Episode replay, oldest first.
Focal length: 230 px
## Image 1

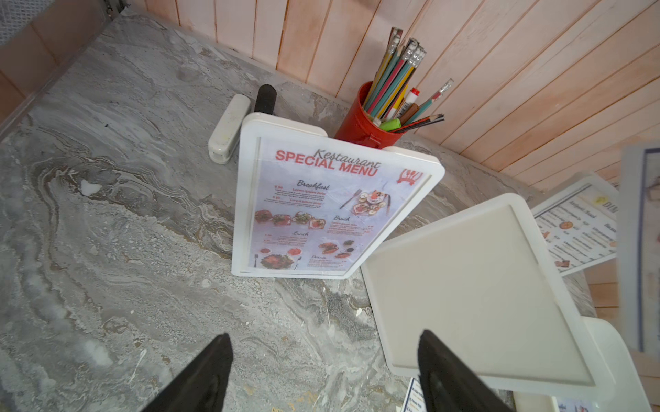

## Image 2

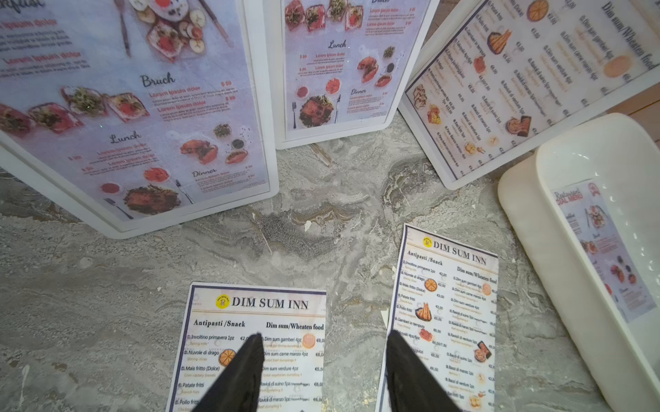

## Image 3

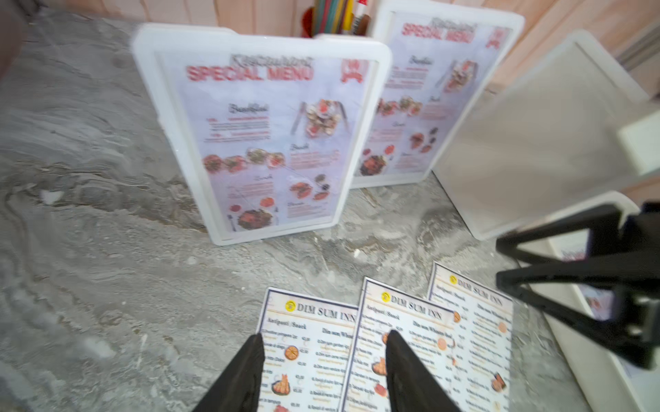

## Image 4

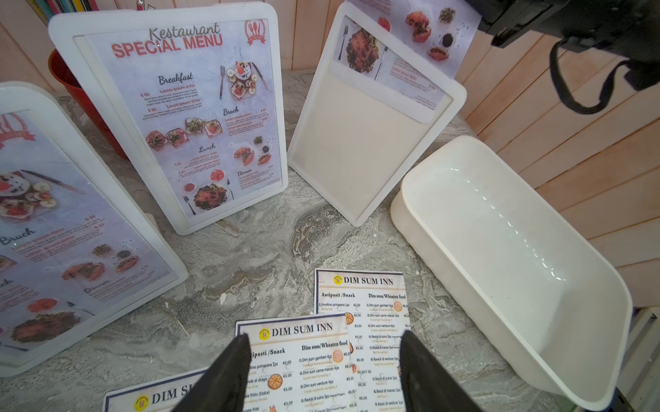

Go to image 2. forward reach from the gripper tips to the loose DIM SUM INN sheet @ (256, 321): 98 millimeters
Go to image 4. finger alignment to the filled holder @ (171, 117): 143 millimeters to the left, 63 millimeters up
